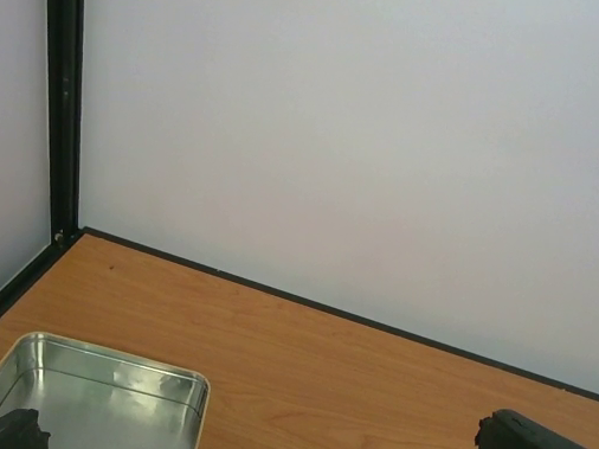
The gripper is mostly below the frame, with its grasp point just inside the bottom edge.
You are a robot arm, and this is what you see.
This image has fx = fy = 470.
Measured against the claw, the silver tray seen at (122, 414) lies left.
Measured along the approach axis, the fingertips are short of the silver tray seen at (122, 414) by 0.27 m.
